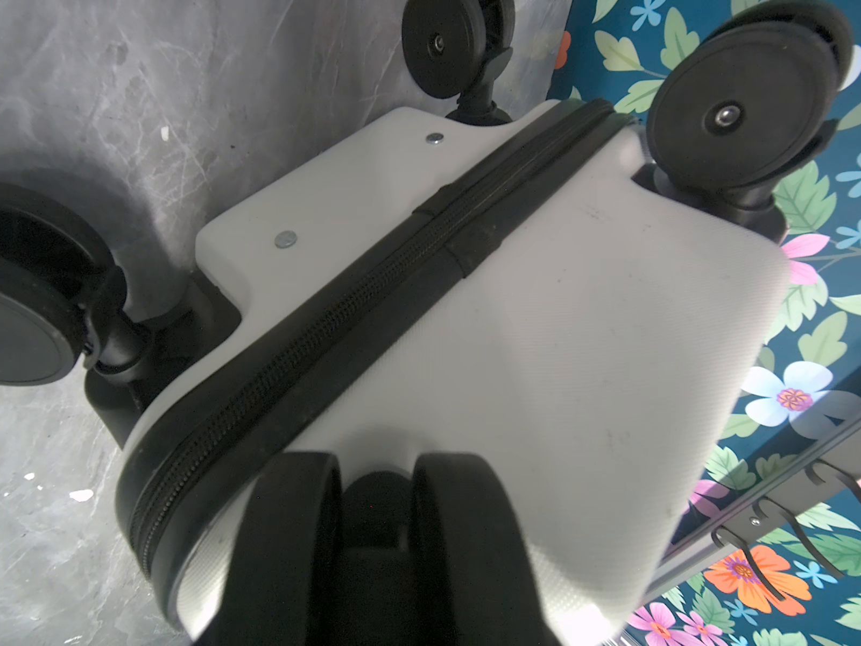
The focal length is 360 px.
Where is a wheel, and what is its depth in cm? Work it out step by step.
Pixel: (742, 102)
Edge pixels: (695, 51), (792, 159)
Apparent span = √((792 − 695)² + (159 − 51)²) = 145 px
Actual span ≈ 5.8 cm
Depth = focal length × actual span ÷ apparent span = 360 × 5.8 ÷ 145 = 14.4 cm
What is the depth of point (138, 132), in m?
0.16
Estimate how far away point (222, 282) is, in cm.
16.6
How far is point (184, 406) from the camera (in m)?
0.12
